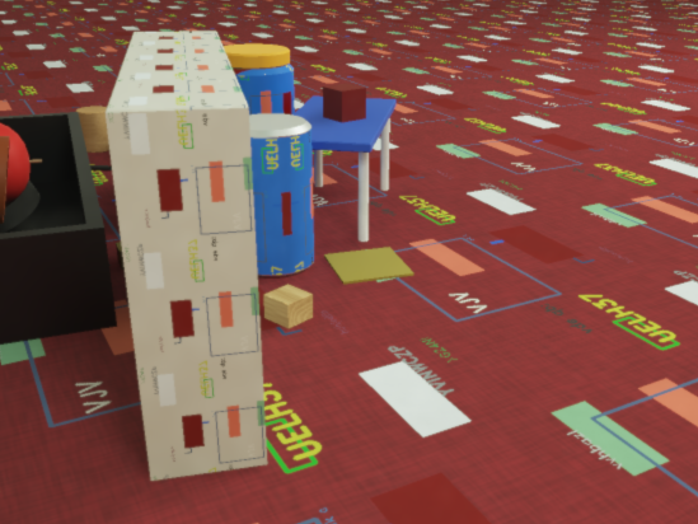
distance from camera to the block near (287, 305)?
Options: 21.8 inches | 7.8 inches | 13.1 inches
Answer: 21.8 inches
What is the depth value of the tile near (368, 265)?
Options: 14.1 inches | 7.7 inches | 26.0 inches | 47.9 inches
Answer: 26.0 inches
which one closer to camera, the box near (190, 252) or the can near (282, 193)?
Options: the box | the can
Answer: the box
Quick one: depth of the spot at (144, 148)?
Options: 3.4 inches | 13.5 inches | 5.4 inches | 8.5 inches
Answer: 13.5 inches
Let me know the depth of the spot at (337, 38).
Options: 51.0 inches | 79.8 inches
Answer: 79.8 inches
